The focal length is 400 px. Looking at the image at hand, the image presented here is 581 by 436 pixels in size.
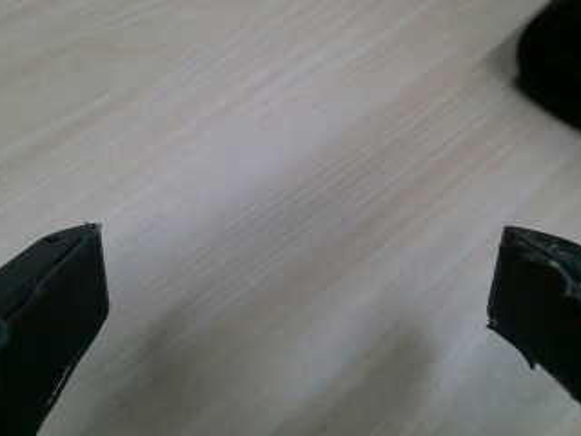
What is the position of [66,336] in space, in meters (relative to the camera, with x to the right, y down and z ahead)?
(-0.042, 0.022, 0.070)

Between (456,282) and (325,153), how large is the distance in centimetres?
5.9

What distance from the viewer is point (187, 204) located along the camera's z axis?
0.13m

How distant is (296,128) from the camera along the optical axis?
0.14m

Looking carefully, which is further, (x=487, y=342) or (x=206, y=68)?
(x=206, y=68)

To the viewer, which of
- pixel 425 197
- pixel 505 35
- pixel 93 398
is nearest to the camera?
pixel 93 398

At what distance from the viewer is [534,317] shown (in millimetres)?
78

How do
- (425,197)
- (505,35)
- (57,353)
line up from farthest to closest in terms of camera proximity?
(505,35) → (425,197) → (57,353)

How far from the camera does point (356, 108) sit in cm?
14.8

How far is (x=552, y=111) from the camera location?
6.02 inches

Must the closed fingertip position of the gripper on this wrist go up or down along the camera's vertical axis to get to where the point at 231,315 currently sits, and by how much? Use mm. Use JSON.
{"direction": "down", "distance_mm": 21}

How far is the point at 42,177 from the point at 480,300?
14.7 centimetres

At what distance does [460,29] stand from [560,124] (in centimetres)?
5.5

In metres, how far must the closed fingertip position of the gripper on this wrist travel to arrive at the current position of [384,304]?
0.03

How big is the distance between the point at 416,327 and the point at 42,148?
13.7cm

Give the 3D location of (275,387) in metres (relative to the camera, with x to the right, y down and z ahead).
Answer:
(-0.004, 0.047, 0.108)

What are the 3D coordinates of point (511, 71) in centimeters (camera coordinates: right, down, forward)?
(8.6, -5.7, 16.0)

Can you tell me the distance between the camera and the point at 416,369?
0.371 ft

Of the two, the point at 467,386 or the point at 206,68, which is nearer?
the point at 467,386

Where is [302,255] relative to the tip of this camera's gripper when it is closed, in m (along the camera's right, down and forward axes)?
(0.002, 0.004, 0.010)

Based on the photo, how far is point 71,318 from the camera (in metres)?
0.07

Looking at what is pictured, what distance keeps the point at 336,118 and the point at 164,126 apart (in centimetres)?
6.2

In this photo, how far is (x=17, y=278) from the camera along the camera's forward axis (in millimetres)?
63

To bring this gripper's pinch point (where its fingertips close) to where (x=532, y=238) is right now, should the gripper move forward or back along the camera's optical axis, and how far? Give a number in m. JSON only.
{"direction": "back", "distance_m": 0.033}

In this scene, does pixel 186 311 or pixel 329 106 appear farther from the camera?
pixel 329 106

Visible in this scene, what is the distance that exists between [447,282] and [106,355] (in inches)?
4.06

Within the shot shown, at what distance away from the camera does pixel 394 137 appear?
144 millimetres
